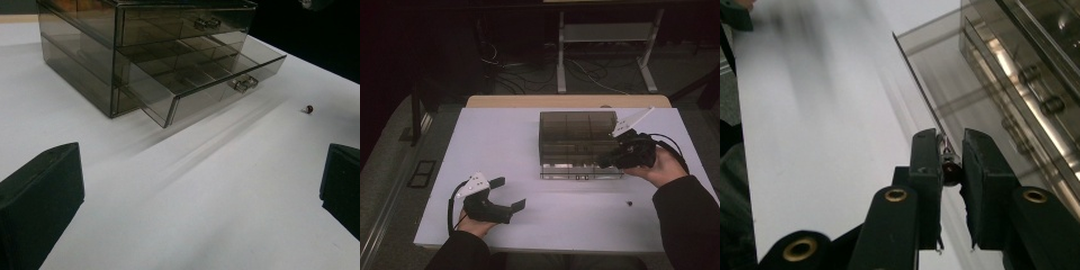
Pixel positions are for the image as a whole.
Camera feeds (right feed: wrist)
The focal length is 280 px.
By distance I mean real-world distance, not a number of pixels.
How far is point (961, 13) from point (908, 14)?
0.366 ft

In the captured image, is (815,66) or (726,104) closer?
(815,66)

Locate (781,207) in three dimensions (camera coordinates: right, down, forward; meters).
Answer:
(-0.107, 0.065, 0.259)

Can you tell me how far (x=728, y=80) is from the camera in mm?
1282

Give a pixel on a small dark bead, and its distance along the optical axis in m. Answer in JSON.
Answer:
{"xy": [948, 170], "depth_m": 0.091}

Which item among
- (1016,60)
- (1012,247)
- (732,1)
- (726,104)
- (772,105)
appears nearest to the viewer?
(1012,247)

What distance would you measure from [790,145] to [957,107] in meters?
0.171

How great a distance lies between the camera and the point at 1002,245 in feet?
0.242

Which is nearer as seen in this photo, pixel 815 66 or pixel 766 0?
pixel 815 66

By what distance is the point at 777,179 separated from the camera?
271 millimetres

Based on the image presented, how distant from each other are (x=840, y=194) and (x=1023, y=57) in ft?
0.616

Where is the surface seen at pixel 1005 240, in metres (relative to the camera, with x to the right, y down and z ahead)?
(0.028, 0.028, 0.072)

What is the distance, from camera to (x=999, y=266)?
206 mm

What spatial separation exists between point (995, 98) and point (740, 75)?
0.951 ft

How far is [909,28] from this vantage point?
1.049 ft

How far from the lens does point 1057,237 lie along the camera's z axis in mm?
52

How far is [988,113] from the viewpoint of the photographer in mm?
258

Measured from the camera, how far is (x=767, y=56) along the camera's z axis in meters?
0.340
